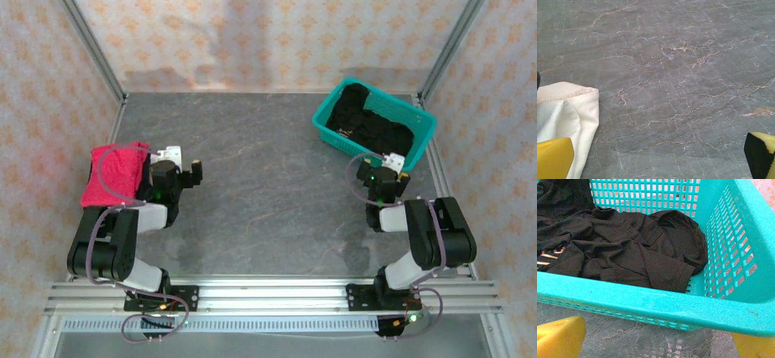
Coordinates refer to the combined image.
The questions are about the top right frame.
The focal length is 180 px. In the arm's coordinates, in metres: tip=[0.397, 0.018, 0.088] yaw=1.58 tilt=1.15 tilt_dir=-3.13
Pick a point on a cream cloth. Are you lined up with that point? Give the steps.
Cream cloth: pixel (574, 112)
Spot straight below the gripper: (659, 172)
Offset right in the picture: about -0.082 m
Offset up in the picture: about 0.048 m
Picture right, in the arm's axes = (cos(yaw), sin(yaw)) = (cos(1.58), sin(1.58)) = (-0.009, 1.000)
Picture up, in the arm's axes = (-sin(yaw), cos(yaw)) = (-1.000, -0.009)
Move = offset right * picture right + offset up * picture up = -0.082 * (-0.009, 1.000) + 0.048 * (-1.000, -0.009) = (-0.047, -0.082) m
Target = tip + move = (0.397, 0.018) + (-0.047, -0.082) = (0.350, -0.064) m
Length of the move = sqrt((-0.047)^2 + (-0.082)^2) = 0.095 m
Lined up (within 0.02 m)? 0.095 >= 0.02, so no
